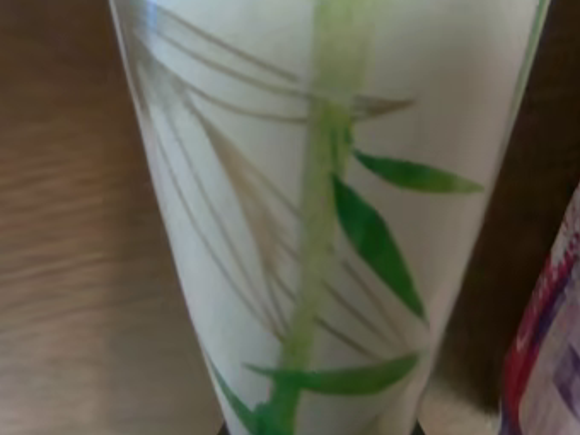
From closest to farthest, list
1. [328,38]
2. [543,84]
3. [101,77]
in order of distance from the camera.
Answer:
[328,38] → [543,84] → [101,77]

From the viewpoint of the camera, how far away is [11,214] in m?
0.169

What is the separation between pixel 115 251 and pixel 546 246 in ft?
0.399

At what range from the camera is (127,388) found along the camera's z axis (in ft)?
0.599

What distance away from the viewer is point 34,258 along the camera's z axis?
173 millimetres

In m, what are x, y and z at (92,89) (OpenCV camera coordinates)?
(-0.053, -0.035, 0.152)

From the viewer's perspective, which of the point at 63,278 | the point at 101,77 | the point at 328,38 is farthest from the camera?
the point at 63,278

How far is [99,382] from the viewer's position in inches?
7.24

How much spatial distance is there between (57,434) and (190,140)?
14.8cm

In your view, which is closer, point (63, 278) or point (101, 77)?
point (101, 77)

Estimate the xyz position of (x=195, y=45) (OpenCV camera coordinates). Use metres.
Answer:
(-0.015, -0.028, 0.088)

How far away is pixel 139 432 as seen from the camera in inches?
7.39

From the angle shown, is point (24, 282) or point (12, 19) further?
point (24, 282)

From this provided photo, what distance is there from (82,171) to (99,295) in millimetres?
39

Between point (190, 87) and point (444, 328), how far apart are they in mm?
99

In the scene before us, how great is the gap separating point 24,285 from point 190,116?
115 millimetres

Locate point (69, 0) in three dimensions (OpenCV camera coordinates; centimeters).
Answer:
(-5.8, -5.7, 14.5)

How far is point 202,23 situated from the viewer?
0.286ft

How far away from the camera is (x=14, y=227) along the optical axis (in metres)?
0.171

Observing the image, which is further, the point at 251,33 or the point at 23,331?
the point at 23,331

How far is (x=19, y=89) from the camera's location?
0.156 meters

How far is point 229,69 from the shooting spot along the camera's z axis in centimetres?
8.7
